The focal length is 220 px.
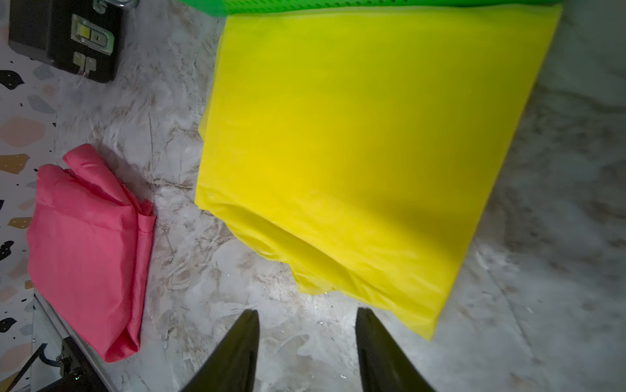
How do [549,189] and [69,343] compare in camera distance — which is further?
[69,343]

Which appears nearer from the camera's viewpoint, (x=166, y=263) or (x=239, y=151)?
(x=239, y=151)

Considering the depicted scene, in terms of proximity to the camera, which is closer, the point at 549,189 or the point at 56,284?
the point at 549,189

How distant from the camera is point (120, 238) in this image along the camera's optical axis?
0.261m

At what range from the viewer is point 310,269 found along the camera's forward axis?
0.518 ft

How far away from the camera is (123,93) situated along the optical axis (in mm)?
319

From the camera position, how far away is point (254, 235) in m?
0.183

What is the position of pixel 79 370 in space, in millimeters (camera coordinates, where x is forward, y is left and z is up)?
(378, 395, -281)

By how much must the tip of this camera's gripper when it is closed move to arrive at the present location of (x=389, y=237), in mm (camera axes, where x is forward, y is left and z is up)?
(40, -49, 26)

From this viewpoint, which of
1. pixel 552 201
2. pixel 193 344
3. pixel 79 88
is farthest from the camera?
pixel 79 88

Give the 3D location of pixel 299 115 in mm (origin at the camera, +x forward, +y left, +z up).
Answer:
(165, 7, 55)

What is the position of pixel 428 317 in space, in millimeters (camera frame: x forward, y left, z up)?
(125, -69, -65)

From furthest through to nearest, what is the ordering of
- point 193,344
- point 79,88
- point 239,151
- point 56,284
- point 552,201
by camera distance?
1. point 79,88
2. point 56,284
3. point 193,344
4. point 239,151
5. point 552,201

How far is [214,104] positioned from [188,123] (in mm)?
66

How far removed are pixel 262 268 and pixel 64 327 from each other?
1.762 ft

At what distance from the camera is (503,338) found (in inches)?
4.92

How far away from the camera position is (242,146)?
19.4 centimetres

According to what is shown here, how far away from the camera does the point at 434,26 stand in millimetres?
122

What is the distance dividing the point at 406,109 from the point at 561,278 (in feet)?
0.378

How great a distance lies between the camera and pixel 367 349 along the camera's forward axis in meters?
0.080

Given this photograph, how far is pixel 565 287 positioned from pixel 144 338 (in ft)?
1.405

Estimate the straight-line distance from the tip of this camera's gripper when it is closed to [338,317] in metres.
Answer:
0.089

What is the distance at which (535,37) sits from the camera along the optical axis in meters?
0.103

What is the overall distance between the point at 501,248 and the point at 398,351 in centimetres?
10.0

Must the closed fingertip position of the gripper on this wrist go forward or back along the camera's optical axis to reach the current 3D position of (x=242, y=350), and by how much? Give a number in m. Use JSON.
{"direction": "back", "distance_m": 0.023}

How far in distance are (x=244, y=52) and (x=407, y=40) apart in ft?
0.432

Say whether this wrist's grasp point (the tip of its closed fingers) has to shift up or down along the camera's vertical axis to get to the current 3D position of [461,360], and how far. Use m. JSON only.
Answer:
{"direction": "down", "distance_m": 0.044}
